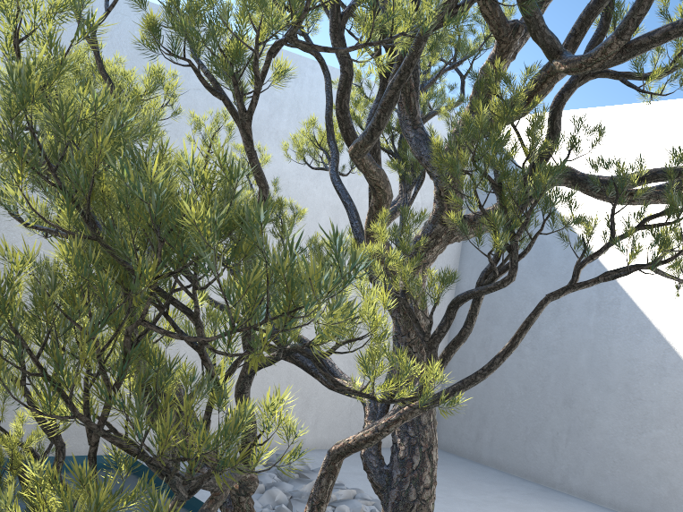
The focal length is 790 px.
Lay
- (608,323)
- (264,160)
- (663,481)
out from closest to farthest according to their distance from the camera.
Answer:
(264,160) → (663,481) → (608,323)

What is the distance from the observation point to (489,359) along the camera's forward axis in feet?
20.4

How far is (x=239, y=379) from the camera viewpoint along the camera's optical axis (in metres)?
1.49

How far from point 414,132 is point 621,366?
3.66m

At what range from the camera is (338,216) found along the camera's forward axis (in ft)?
19.0

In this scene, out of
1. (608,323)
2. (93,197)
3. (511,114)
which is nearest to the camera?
(93,197)

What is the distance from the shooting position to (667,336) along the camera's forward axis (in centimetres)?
509

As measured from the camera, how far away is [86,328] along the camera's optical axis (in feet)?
2.47

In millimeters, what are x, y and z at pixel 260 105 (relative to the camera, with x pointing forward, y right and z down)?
(5341, -542, -1000)

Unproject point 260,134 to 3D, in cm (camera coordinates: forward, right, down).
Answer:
(535, -54, -81)

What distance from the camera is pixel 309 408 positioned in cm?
574

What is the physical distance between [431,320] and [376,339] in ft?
1.66

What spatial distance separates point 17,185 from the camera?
76 centimetres

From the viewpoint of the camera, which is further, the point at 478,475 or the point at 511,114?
the point at 478,475

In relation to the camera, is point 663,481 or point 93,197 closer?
point 93,197

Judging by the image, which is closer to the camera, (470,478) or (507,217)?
(507,217)

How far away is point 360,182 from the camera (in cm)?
590

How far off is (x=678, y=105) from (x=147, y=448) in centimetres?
521

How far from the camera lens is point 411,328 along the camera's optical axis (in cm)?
238

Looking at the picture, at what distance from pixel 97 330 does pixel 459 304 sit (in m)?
1.15

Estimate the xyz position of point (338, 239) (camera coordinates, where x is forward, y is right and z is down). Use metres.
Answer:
(0.69, 0.00, -0.01)

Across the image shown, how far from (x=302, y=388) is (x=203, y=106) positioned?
209 cm

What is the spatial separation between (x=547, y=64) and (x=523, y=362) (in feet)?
14.3
